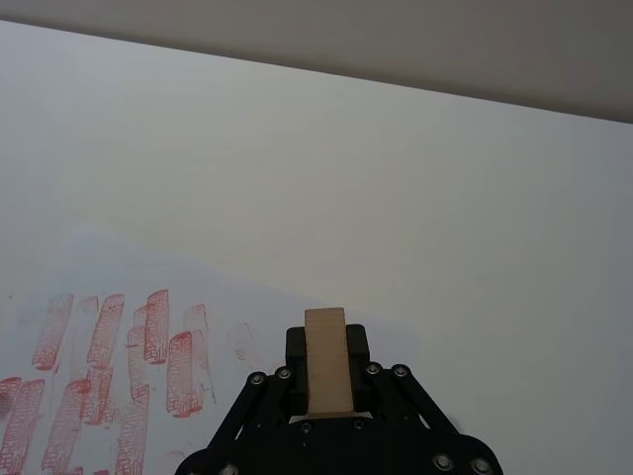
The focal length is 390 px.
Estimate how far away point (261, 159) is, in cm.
26.8
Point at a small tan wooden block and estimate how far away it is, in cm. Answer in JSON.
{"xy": [326, 336], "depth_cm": 16.3}
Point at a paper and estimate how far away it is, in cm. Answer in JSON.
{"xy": [133, 348], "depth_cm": 20.1}
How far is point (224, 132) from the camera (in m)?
0.285
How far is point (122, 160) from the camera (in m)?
0.275
